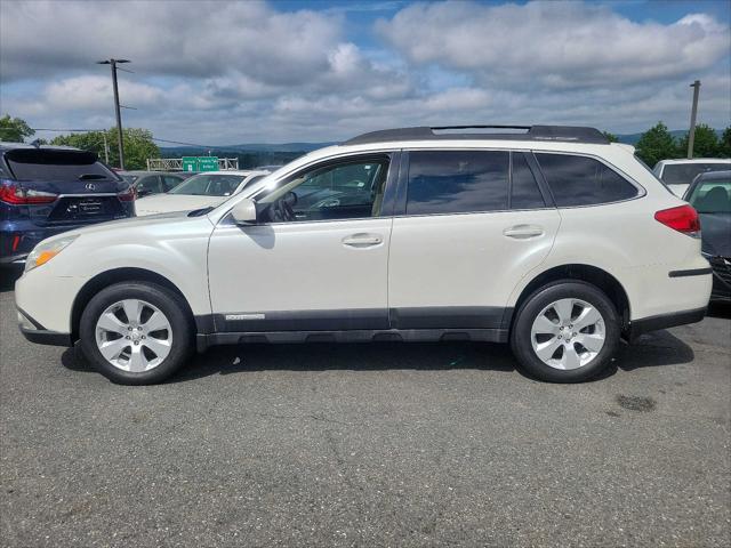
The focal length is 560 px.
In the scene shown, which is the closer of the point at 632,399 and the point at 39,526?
the point at 39,526

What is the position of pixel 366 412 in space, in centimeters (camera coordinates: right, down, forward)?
(0, 88, 359)

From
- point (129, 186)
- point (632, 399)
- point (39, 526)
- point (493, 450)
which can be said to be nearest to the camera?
point (39, 526)

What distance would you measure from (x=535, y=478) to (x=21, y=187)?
6.22 metres

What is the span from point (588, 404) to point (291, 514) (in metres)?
2.16

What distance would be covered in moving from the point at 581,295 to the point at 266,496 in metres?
2.51

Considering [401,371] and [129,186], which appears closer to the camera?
[401,371]

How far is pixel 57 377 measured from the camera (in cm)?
421

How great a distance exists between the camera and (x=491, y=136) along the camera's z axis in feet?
13.7

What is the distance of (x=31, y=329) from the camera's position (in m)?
4.05

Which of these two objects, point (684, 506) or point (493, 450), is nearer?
point (684, 506)

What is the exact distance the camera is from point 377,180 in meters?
4.18

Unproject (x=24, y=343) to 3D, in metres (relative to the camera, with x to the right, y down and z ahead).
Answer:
(-3.04, 0.62, 5.03)

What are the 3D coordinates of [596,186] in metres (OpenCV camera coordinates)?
(1.64, -0.62, 4.00)

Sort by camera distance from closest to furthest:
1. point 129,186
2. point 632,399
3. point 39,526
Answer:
point 39,526 < point 632,399 < point 129,186

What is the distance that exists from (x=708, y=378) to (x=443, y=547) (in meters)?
2.93

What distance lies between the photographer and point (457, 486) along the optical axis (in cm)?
278

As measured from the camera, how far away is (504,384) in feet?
13.3

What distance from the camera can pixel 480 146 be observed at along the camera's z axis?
4.05 meters

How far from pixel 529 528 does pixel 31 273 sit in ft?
12.0

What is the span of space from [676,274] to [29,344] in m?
5.31

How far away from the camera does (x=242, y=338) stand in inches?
158

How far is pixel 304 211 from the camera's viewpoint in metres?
4.23
